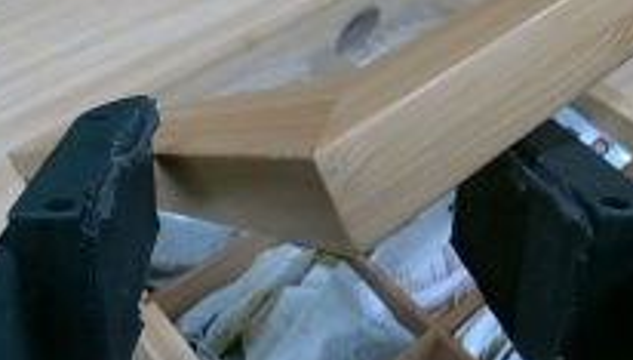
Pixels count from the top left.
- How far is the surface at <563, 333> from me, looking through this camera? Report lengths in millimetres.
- ~83 mm.
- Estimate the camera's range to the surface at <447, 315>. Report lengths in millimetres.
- ~228 mm.
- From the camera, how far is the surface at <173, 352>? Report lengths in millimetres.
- ~213 mm.
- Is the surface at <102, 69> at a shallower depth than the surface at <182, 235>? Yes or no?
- No.
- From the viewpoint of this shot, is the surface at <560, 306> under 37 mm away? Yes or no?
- No.
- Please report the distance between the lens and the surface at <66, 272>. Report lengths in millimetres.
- ~77 mm.
